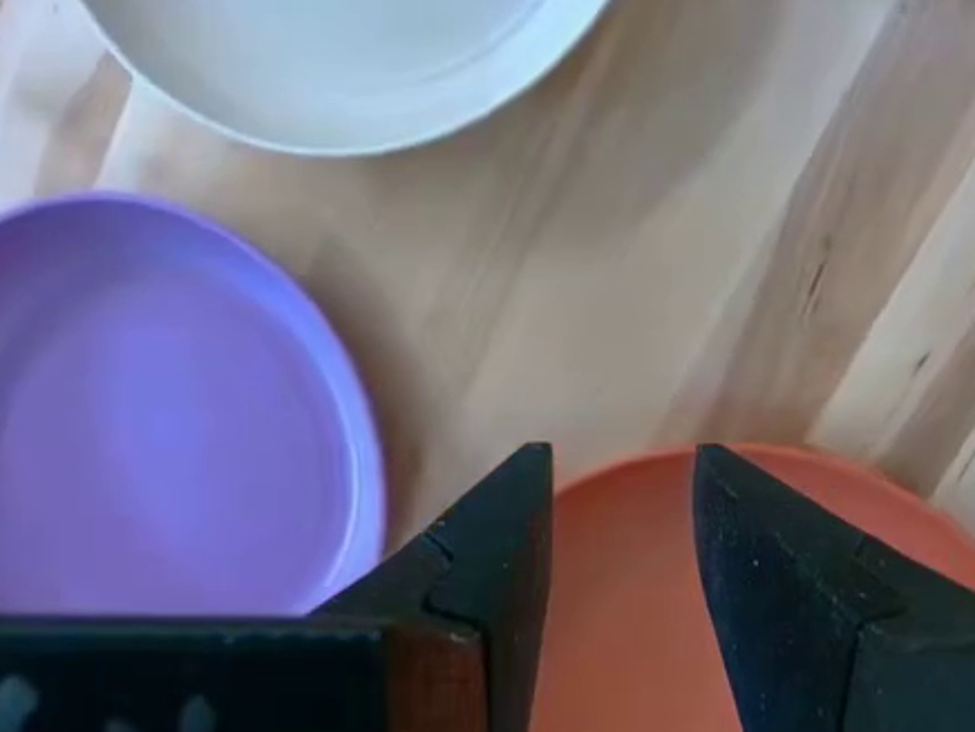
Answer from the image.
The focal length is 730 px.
Which half of the photo should I crop off to keep the part of the purple plate at (130,466), left or right? -> right
Which edge of the photo, right or left, is the cream-white plate at (334,45) farther from? -> right
